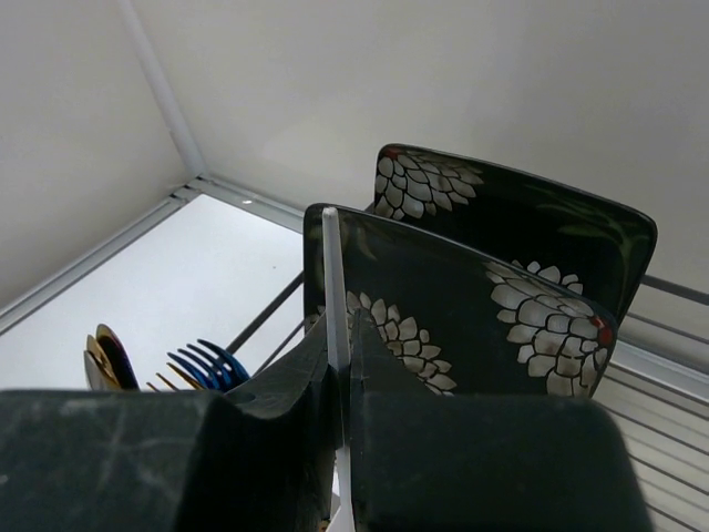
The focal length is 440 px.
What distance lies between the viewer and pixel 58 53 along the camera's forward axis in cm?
56.5

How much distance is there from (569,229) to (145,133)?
0.670 m

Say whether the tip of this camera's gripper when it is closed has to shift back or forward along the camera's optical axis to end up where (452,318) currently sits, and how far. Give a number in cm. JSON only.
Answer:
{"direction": "forward", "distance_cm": 12.4}

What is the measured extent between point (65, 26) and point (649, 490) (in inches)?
31.97

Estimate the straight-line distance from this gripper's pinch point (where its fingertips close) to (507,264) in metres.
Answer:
0.108

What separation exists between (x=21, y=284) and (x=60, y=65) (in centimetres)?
30.9

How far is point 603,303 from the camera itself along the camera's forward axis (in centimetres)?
28.5

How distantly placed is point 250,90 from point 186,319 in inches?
11.96

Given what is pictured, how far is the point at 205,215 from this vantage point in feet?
2.199

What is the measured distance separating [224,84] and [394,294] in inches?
17.80

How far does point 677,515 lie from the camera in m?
0.321

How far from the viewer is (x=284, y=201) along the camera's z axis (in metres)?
0.686

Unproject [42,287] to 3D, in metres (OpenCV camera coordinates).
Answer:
(-0.447, 0.034, 0.597)

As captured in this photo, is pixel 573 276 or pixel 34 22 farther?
pixel 34 22

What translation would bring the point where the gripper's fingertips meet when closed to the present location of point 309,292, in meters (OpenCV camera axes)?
(-0.034, 0.002, 0.172)

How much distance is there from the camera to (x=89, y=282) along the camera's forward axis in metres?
0.586

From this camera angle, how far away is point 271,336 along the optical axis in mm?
496

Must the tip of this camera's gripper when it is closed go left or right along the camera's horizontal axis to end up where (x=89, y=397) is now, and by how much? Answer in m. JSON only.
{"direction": "left", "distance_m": 0.016}

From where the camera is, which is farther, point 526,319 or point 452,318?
point 452,318

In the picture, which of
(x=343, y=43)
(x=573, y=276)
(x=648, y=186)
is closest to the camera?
(x=573, y=276)

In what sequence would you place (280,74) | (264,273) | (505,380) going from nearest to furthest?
(505,380), (280,74), (264,273)

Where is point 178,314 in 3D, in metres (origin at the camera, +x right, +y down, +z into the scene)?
(-0.227, 0.063, 0.530)

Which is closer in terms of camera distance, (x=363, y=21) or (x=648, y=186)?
(x=648, y=186)

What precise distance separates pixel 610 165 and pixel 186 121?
0.629 m

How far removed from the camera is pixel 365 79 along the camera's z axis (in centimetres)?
44.6

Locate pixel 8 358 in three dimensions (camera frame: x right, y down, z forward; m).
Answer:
(-0.416, 0.112, 0.502)

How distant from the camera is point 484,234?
32.4 centimetres
